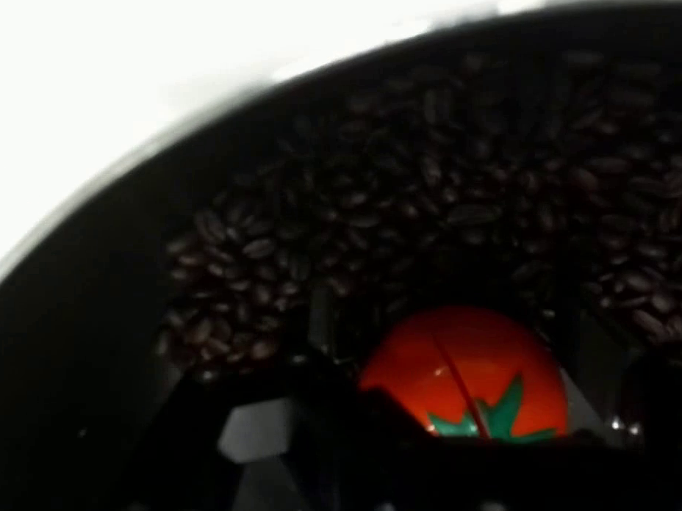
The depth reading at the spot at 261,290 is 0.18 m.
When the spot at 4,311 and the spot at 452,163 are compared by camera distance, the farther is the spot at 452,163.
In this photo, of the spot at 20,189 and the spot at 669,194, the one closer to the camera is the spot at 669,194.
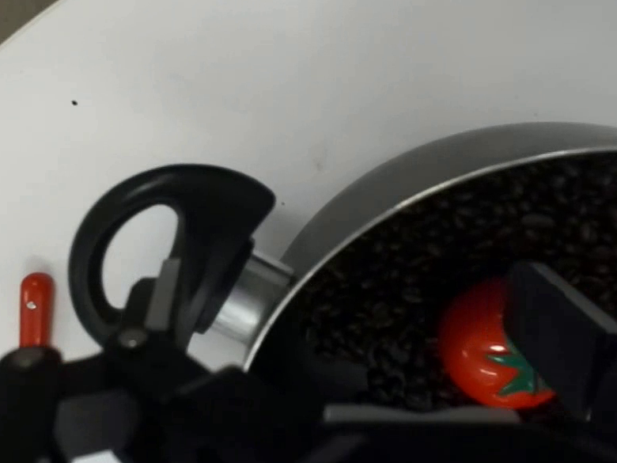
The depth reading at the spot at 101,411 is 0.11 m.
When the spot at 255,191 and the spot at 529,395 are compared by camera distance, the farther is the spot at 529,395.
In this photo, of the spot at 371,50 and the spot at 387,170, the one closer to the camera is the spot at 387,170.
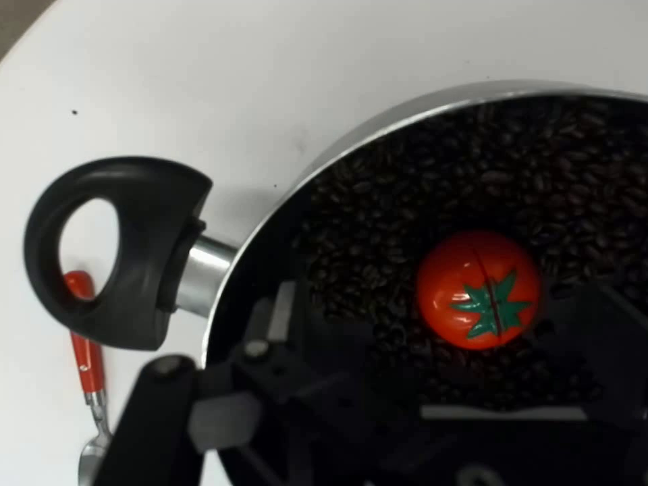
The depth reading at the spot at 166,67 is 0.27 m.
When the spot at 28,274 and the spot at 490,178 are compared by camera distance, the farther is the spot at 490,178.
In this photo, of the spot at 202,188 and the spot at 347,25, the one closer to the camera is the spot at 202,188.
